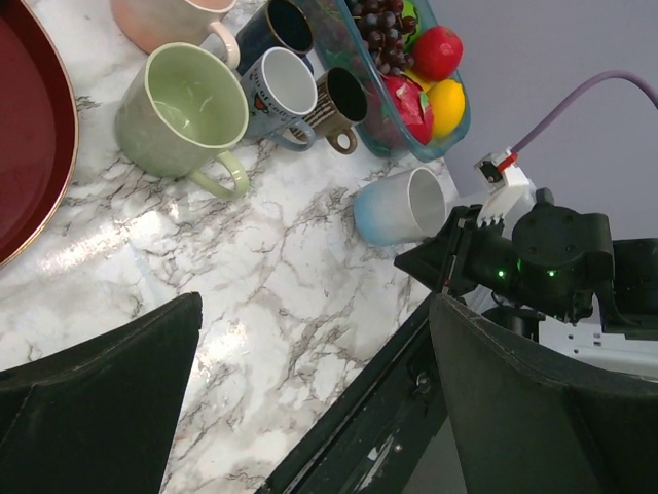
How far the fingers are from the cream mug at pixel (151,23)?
33.9 cm
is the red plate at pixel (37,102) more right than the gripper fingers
nope
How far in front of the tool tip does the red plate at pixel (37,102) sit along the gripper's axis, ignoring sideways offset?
20.8 cm
